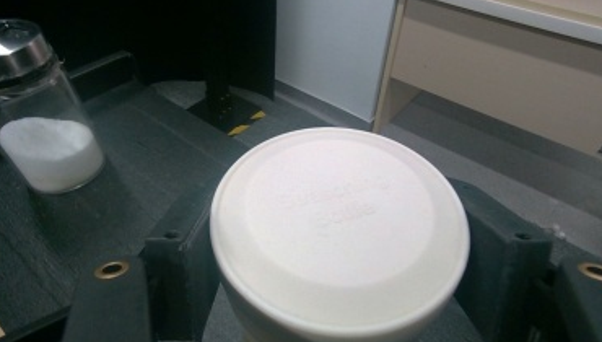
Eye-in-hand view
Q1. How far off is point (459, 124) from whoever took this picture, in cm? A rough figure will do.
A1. 191 cm

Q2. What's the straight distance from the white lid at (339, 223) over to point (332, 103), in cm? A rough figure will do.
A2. 185 cm

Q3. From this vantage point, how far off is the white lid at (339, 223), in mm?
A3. 82 mm

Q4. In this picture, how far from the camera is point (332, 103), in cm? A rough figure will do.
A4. 189 cm

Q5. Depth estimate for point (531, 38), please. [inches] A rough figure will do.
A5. 46 in

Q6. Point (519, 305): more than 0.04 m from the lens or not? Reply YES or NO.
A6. YES

